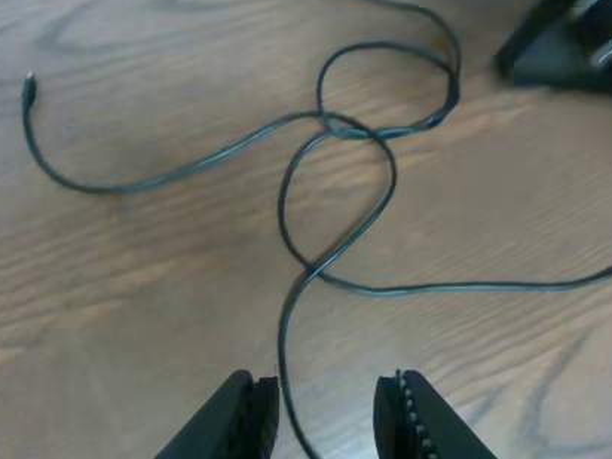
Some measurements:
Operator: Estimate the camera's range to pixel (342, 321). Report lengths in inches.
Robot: 13.9in
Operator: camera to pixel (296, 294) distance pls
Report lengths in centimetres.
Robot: 35.7cm
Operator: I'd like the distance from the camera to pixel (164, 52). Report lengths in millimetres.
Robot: 430mm
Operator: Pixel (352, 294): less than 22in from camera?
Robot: Yes
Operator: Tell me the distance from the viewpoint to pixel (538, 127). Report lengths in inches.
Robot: 16.2in
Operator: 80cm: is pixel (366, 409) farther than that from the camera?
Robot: No
